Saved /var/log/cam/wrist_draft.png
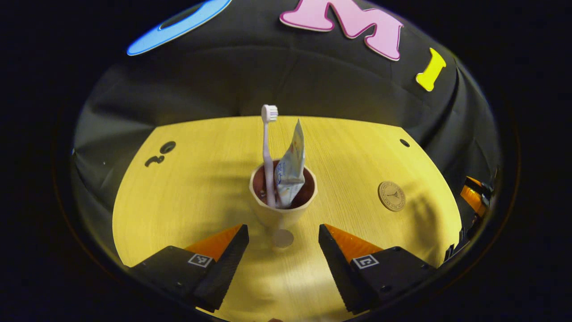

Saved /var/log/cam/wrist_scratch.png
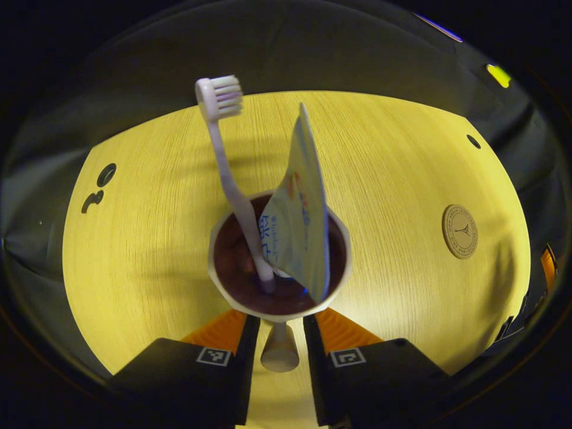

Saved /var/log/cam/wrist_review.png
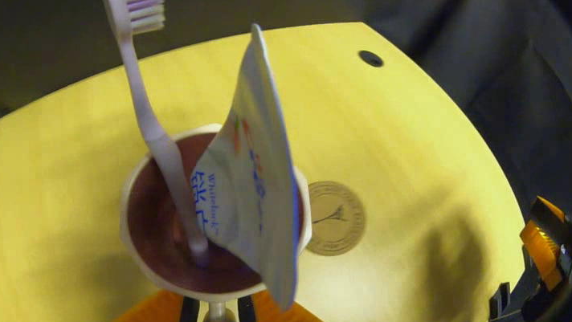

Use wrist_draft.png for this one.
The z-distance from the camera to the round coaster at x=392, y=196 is 260 millimeters.
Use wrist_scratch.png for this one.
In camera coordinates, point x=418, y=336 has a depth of 150 millimeters.
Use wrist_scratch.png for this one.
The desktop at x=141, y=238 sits 192 millimeters from the camera.
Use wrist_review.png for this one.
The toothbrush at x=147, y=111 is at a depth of 73 millimeters.
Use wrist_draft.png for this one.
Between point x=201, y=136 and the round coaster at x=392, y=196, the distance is 517 millimeters.
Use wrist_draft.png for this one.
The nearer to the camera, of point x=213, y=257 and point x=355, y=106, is point x=213, y=257.
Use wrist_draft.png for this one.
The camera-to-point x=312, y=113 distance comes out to 415 millimeters.
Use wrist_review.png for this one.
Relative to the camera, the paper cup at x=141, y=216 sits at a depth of 87 millimeters.
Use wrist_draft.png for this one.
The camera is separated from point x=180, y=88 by 243 millimeters.
